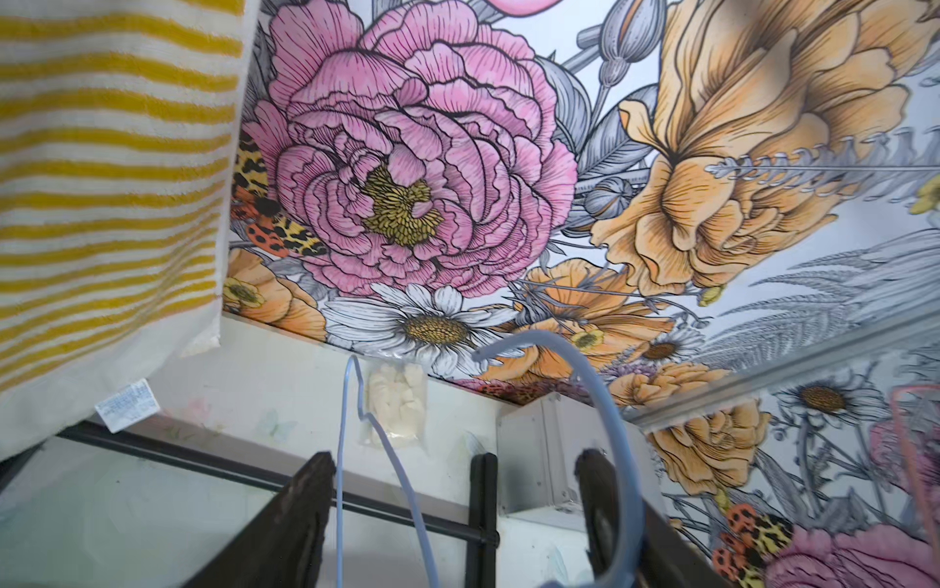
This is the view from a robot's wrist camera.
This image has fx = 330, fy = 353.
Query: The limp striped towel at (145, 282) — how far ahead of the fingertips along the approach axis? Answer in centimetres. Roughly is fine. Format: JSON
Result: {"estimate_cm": 12}
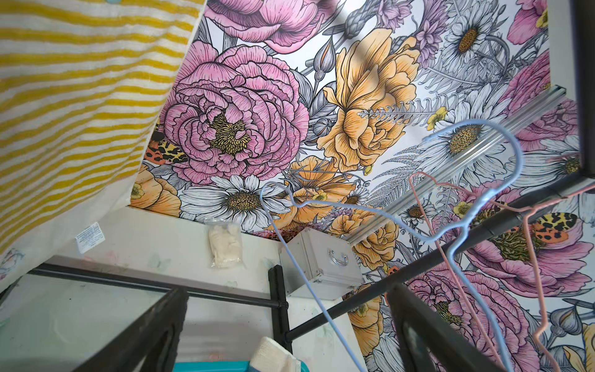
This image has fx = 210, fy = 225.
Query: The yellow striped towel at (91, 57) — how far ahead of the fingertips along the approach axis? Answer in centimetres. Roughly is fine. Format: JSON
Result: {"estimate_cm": 11}
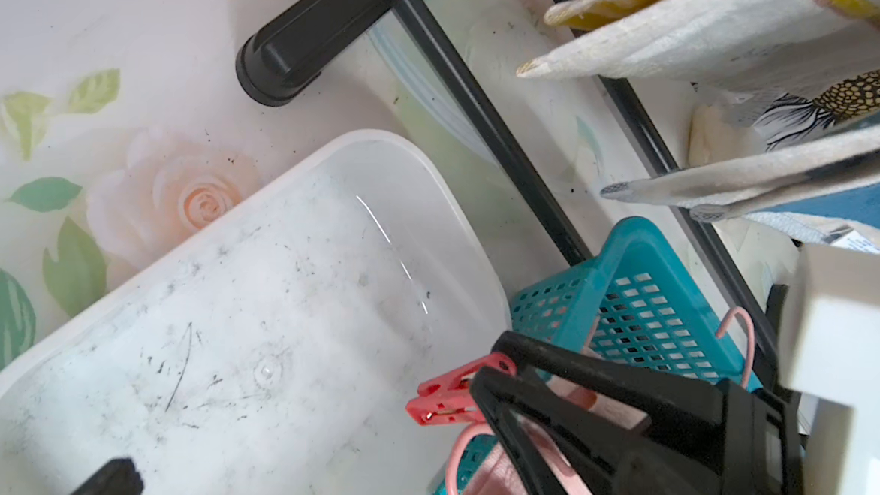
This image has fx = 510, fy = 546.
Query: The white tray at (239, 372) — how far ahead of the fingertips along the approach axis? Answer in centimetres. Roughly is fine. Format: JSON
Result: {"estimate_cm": 14}
